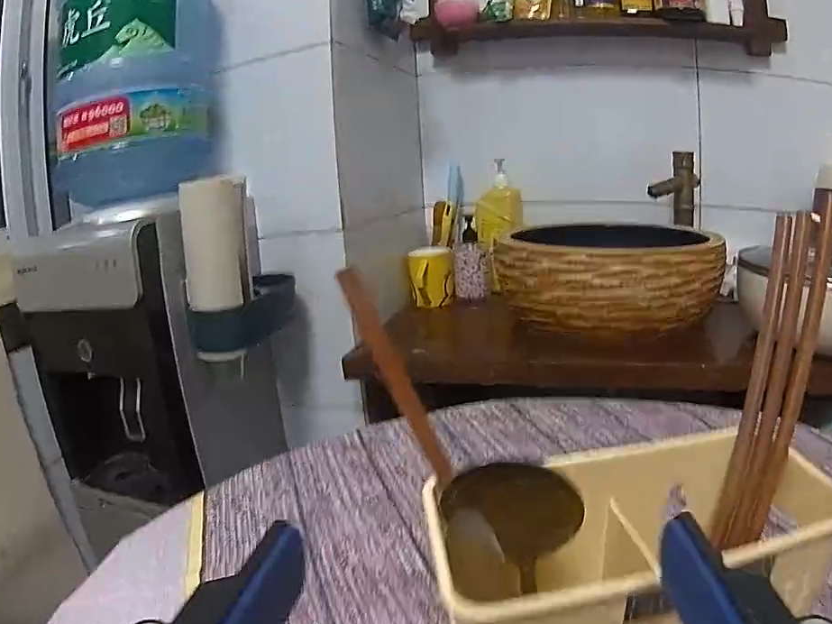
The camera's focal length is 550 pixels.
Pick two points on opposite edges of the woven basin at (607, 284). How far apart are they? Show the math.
True size: about 33.6 cm
Edges: (498, 282), (720, 282)
Size in pixels = 720 - 498 = 222 px
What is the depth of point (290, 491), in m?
0.453
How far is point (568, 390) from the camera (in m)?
0.758
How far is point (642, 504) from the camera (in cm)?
21.1
